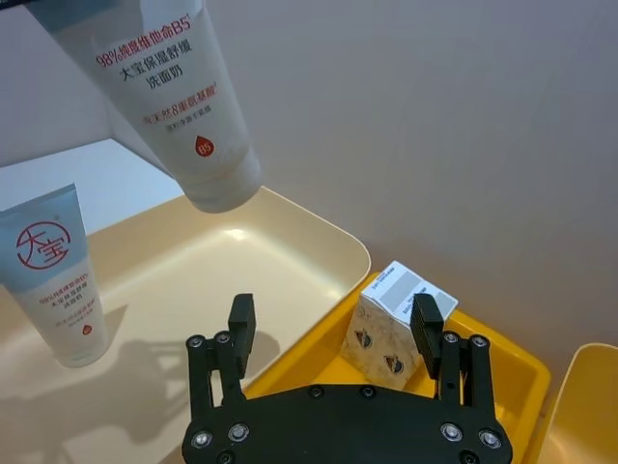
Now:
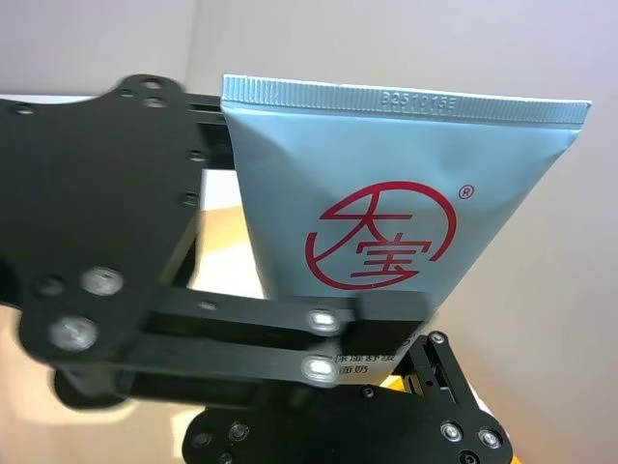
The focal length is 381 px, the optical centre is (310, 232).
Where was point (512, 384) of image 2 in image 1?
[455, 260]
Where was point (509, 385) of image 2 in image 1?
[454, 262]
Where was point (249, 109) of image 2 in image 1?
out of view
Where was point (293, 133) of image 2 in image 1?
out of view
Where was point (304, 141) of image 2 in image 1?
out of view
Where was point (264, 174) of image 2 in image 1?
out of view
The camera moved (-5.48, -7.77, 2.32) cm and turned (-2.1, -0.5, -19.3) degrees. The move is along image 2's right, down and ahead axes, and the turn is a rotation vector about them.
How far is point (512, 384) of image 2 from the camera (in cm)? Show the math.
Match in image 1: (455, 260)
Lens distortion: small
Corrected for the turn = (455, 260) rotated by (2.1, 0.5, 19.3) degrees = (443, 293)
Disparity in y = 293 - 384 = -91 px
Pixels from centre = 293 - 232 = 61 px
Depth = (focal length × move down - pixels from centre × move ahead) / disparity = (381 × (-7.77) - 61 × 2.32) / (-91) = (-2960.37 - 141.52) / (-91) = -3101.89 / (-91) = 34.1 cm
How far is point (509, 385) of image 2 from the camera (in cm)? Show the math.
Match in image 1: (454, 262)
Lens distortion: small
Corrected for the turn = (454, 262) rotated by (2.1, 0.5, 19.3) degrees = (441, 295)
Disparity in y = 295 - 385 = -90 px
Pixels from centre = 295 - 232 = 63 px
Depth = (focal length × move down - pixels from centre × move ahead) / disparity = (381 × (-7.77) - 63 × 2.32) / (-90) = (-2960.37 - 146.16) / (-90) = -3106.53 / (-90) = 34.5 cm
